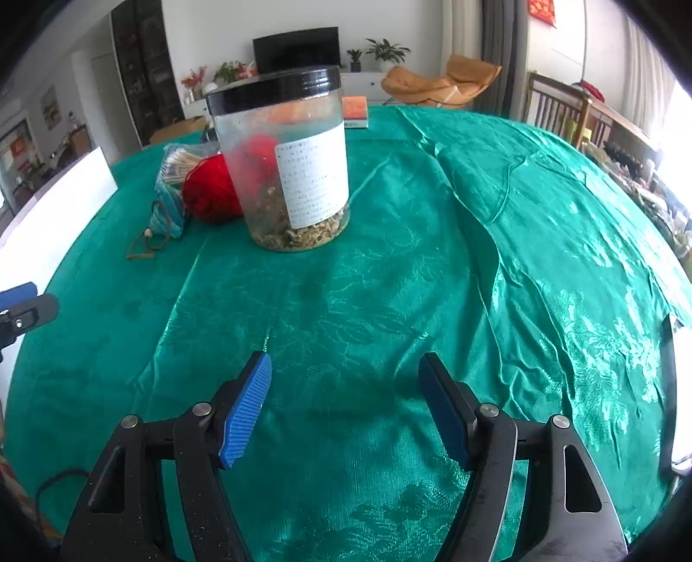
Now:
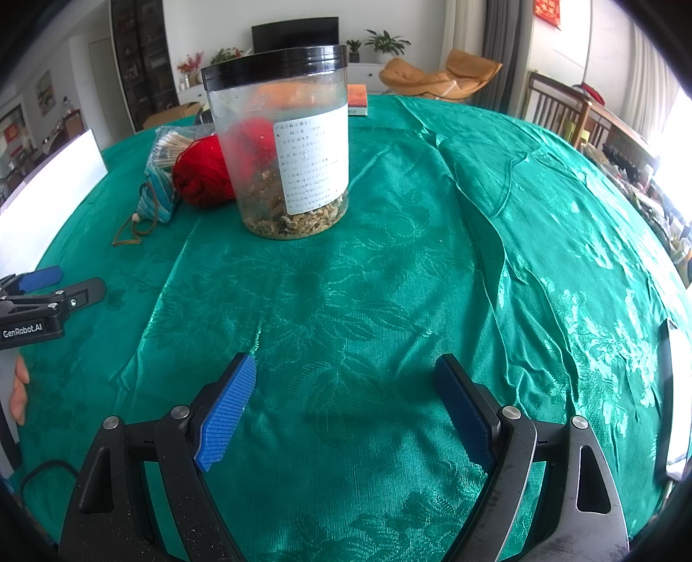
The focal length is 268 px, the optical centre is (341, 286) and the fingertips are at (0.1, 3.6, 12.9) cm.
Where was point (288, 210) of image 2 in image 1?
[292, 225]
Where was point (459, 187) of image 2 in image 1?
[456, 195]
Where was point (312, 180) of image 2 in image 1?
[313, 196]
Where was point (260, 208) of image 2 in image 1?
[266, 223]
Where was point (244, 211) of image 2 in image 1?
[251, 226]
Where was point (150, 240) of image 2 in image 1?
[163, 254]
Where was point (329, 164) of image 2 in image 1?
[328, 180]
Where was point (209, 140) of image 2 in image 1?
[216, 160]
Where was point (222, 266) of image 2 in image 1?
[232, 278]
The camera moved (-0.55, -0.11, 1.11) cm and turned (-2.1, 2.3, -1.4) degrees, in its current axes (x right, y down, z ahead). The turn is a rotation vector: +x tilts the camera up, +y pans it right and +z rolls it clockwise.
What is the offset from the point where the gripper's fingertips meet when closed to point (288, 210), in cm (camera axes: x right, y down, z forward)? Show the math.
Match in image 1: (292, 225)
Lens distortion: small
Without the rotation = (292, 225) rotated by (2.1, -2.3, 1.4) degrees = (282, 213)
Disparity in x = 282 − 288 = -6 px, too small to triangulate
Depth ≈ 15.3 cm
Right of the camera ≈ -3.2 cm
Down from the camera ≈ -4.5 cm
From the fingertips = (right, down, depth) − fingertips = (-3.2, -4.5, 15.3) − (0.1, 3.6, 12.9) = (-3.3, -8.1, 2.4) cm
Between the fingers? no
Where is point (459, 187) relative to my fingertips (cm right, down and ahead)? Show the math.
Match in image 1: (456, 195)
Lens distortion: large, but it mostly cancels out here
Without the rotation = (456, 195) rotated by (2.1, -2.3, 1.4) degrees = (447, 188)
Disparity in x = 447 − 459 = -12 px
Pixels from centre = 447 − 341 = 106 px
Depth = (focal length × move right − pixels from centre × move ahead) ÷ disparity = (268 × (-0.55) − 106 × 1.11) ÷ (-12) = (-147.4 − 117.66) ÷ (-12) = -265.06 ÷ (-12) = 22.1 cm
Right of the camera ≈ 11.0 cm
Down from the camera ≈ -9.2 cm
From the fingertips = (right, down, depth) − fingertips = (11.0, -9.2, 22.1) − (0.1, 3.6, 12.9) = (10.9, -12.8, 9.2) cm
Between the fingers? no
